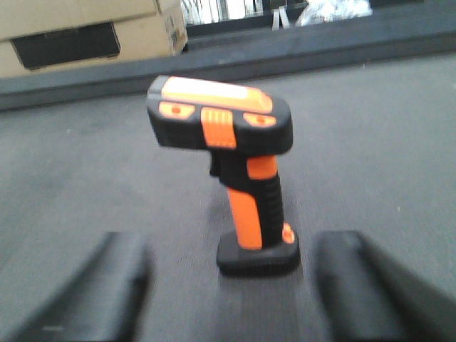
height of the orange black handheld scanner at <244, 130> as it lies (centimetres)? 18.5 centimeters.
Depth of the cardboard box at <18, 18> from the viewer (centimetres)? 78.2 centimeters.
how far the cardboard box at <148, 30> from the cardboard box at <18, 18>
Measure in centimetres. 28.6 centimeters.
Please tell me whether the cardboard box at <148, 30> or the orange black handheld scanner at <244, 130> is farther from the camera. The cardboard box.
